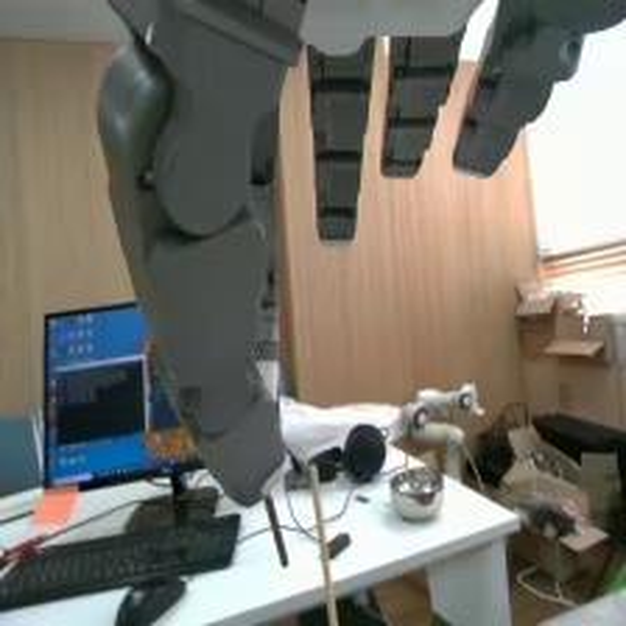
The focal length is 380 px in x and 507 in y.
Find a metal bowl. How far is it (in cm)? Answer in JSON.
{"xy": [415, 493], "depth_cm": 75.0}
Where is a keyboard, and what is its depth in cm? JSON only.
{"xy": [54, 571], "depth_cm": 71.6}
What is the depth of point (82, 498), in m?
1.08
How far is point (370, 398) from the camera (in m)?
2.68
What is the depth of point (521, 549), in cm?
193.4
